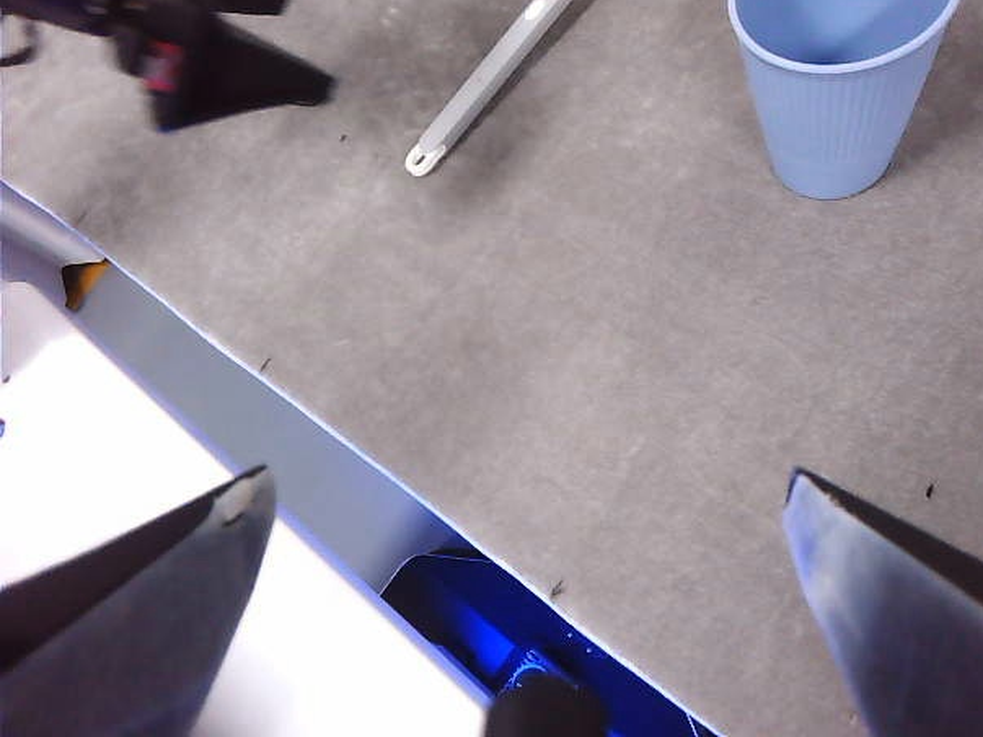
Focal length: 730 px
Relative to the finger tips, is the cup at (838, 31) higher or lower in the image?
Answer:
higher
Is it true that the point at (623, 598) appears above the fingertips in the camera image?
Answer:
no
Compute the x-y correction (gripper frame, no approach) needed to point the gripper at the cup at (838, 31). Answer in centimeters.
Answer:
right: 13, then up: 8
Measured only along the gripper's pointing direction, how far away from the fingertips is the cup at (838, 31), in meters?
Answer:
0.24
